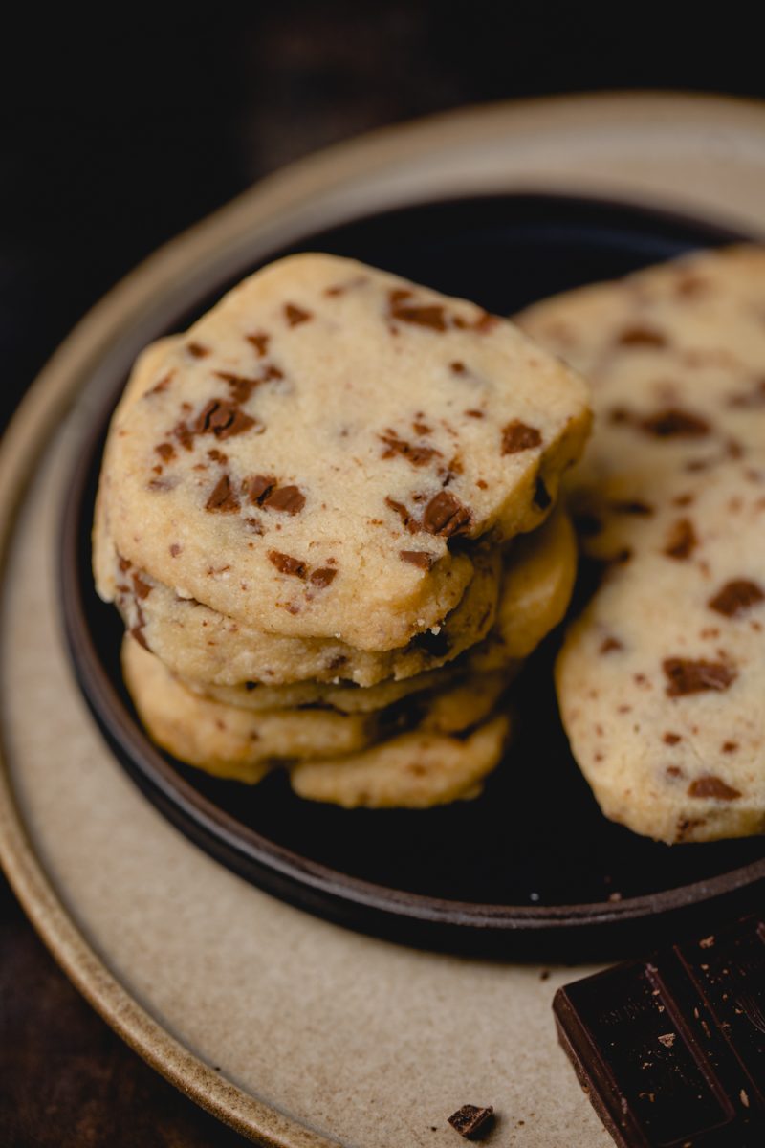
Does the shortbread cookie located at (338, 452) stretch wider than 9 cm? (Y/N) N
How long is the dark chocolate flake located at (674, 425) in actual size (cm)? 1.0
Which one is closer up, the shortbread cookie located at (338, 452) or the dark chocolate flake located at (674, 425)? shortbread cookie
